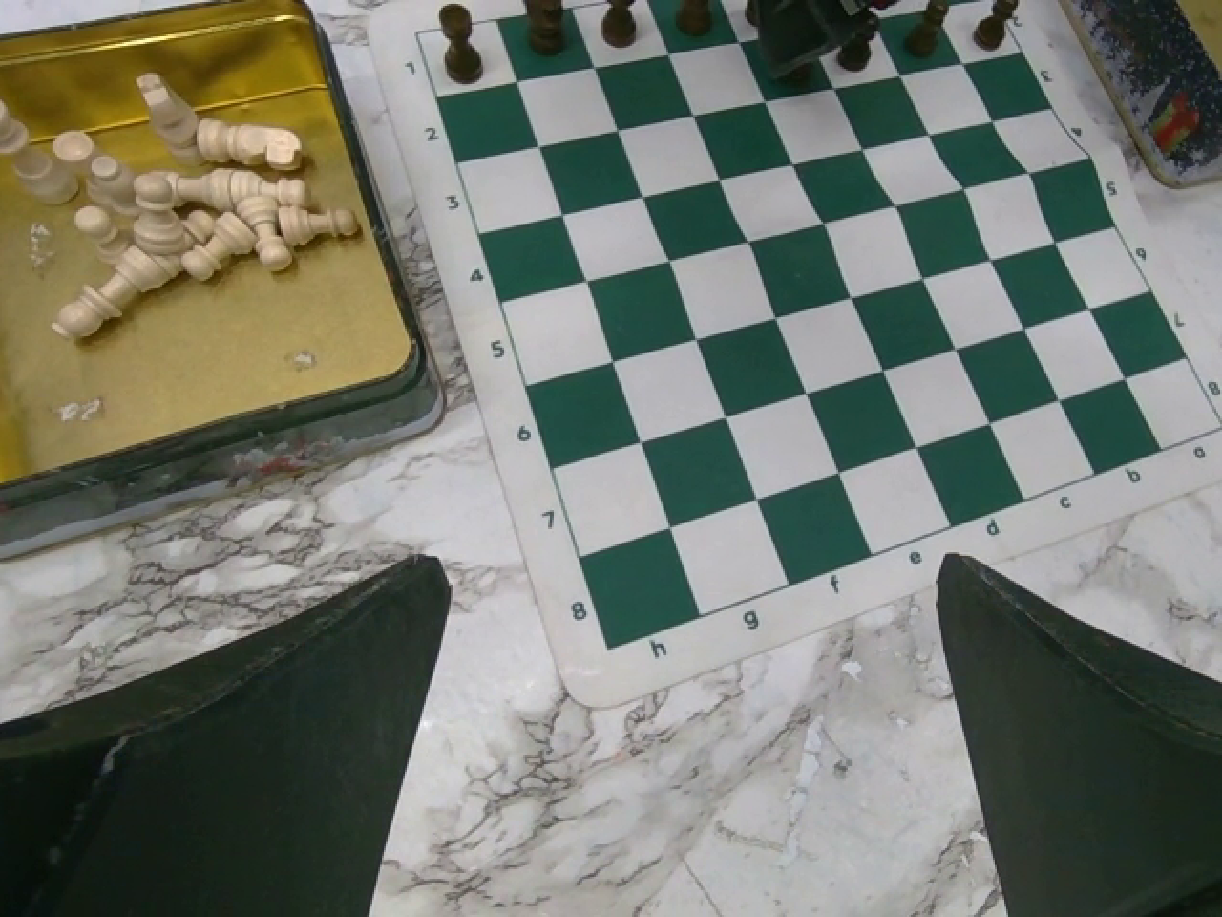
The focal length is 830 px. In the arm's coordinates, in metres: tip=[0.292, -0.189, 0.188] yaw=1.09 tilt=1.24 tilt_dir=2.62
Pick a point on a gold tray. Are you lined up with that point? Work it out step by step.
Gold tray: at (235, 344)
Spot straight below the gripper: (639, 681)
Error right in the picture ≈ -0.163 m
Error up in the picture ≈ 0.125 m
Picture right, in the arm's axes = (cos(yaw), sin(yaw)) = (cos(1.09), sin(1.09)) = (0.462, 0.887)
Picture up, in the arm's axes = (-sin(yaw), cos(yaw)) = (-0.887, 0.462)
Move = error right × picture right + error up × picture up = -0.163 × (0.462, 0.887) + 0.125 × (-0.887, 0.462) = (-0.186, -0.087) m
New position = tip + move = (0.292, -0.189) + (-0.186, -0.087) = (0.106, -0.276) m
Distance to move = √((-0.186)² + (-0.087)²) = 0.205 m
Lined up (within 0.02 m)? 0.205 ≥ 0.02, so no
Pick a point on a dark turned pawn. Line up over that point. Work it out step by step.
Dark turned pawn: at (466, 67)
Spot straight below the gripper: (639, 681)
Error right in the picture ≈ -0.090 m
Error up in the picture ≈ 0.267 m
Picture right, in the arm's axes = (cos(yaw), sin(yaw)) = (cos(1.09), sin(1.09)) = (0.462, 0.887)
Picture up, in the arm's axes = (-sin(yaw), cos(yaw)) = (-0.887, 0.462)
Move = error right × picture right + error up × picture up = -0.090 × (0.462, 0.887) + 0.267 × (-0.887, 0.462) = (-0.278, 0.044) m
New position = tip + move = (0.292, -0.189) + (-0.278, 0.044) = (0.014, -0.145) m
Distance to move = √((-0.278)² + 0.044²) = 0.281 m
Lined up before moving (within 0.02 m)? 0.281 ≥ 0.02, so no
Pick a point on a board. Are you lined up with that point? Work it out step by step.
Board: at (848, 362)
Spot straight below the gripper: (639, 681)
Error right in the picture ≈ 0.085 m
Error up in the picture ≈ 0.137 m
Picture right, in the arm's axes = (cos(yaw), sin(yaw)) = (cos(1.09), sin(1.09)) = (0.462, 0.887)
Picture up, in the arm's axes = (-sin(yaw), cos(yaw)) = (-0.887, 0.462)
Move = error right × picture right + error up × picture up = 0.085 × (0.462, 0.887) + 0.137 × (-0.887, 0.462) = (-0.082, 0.139) m
New position = tip + move = (0.292, -0.189) + (-0.082, 0.139) = (0.210, -0.050) m
Distance to move = √((-0.082)² + 0.139²) = 0.161 m
Lined up (within 0.02 m)? 0.161 ≥ 0.02, so no
